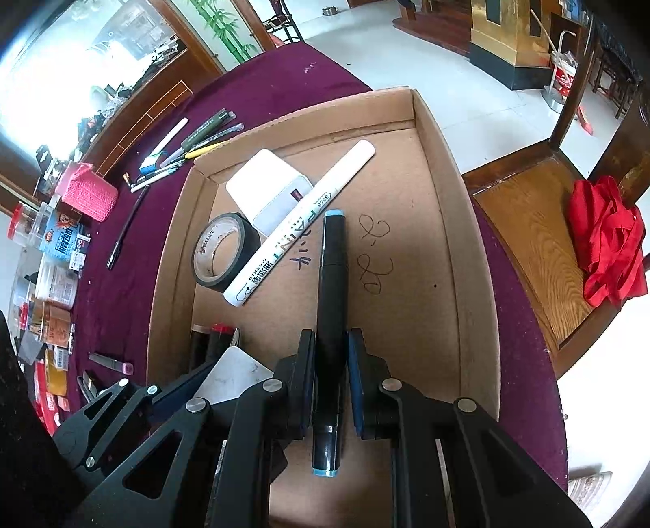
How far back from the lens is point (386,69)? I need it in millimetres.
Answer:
It's 1333mm away.
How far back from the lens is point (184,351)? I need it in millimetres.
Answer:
It's 170mm away.
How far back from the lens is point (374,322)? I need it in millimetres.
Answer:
It's 128mm away.
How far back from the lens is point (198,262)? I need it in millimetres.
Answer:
It's 175mm away.
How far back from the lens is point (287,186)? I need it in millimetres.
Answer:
It's 147mm away.
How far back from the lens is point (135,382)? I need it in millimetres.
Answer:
It's 190mm away.
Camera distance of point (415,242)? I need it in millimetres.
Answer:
Depth: 133mm.
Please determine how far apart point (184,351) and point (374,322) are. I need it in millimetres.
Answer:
That's roughly 149mm.
